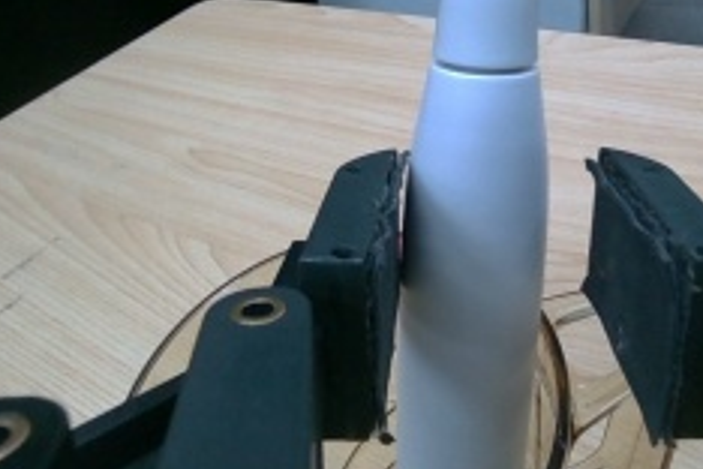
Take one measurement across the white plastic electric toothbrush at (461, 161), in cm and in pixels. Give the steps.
Actual size ~ 1.9 cm
Opposite edges: (410, 158), (544, 167)
Apparent size = sqrt((544 - 410)**2 + (167 - 158)**2) = 134 px
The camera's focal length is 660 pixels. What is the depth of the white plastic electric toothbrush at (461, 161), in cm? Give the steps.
Distance from the camera = focal length * actual size / apparent size = 660 * 1.9 / 134 = 9.4 cm
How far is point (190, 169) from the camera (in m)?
0.349
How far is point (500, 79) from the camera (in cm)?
8.8
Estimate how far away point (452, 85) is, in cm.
9.0
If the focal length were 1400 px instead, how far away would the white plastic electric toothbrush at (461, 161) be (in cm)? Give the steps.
Distance from the camera = focal length * actual size / apparent size = 1400 * 1.9 / 134 = 19.9 cm
